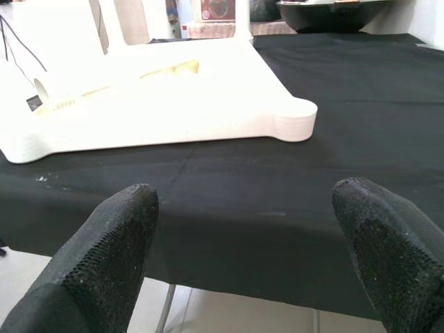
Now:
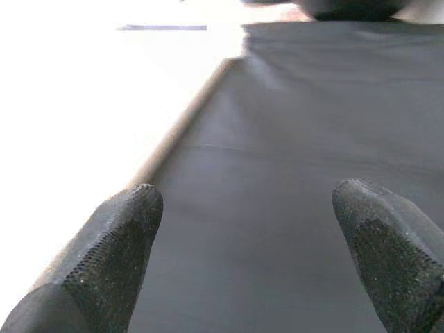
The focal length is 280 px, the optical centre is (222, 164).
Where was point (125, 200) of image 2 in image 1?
on the gripper
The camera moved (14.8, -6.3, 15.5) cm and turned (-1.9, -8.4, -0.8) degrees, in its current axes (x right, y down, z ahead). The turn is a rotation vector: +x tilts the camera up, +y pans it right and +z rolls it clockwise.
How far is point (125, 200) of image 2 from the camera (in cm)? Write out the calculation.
In image 1: it moves with the camera, so can't triangulate
Estimated depth ≈ 7.8 cm
